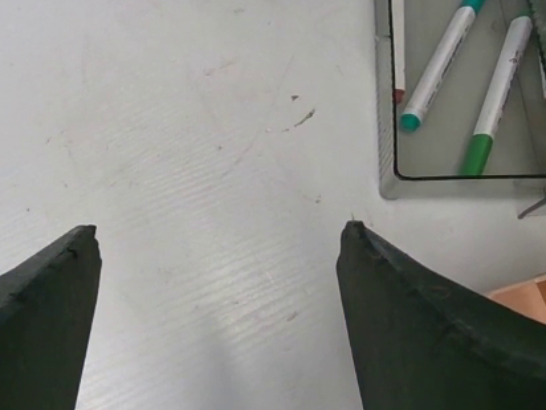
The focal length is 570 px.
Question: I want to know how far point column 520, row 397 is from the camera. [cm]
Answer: 6.3 centimeters.

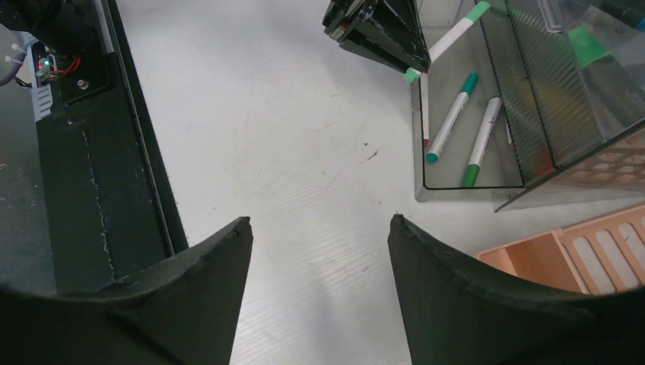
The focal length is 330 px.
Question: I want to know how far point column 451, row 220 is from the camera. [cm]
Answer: 35.1 centimeters.

